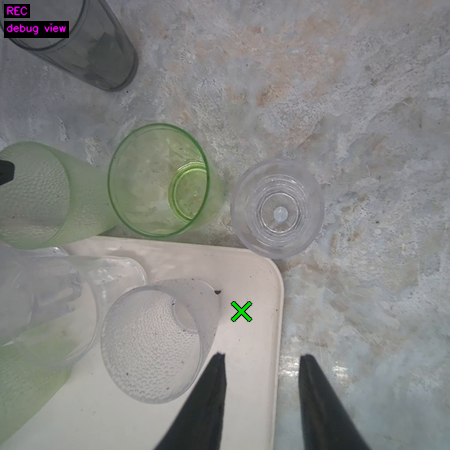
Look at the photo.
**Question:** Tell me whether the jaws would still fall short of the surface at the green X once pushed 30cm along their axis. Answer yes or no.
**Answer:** No.

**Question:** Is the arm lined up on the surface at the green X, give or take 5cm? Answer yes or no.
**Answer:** No.

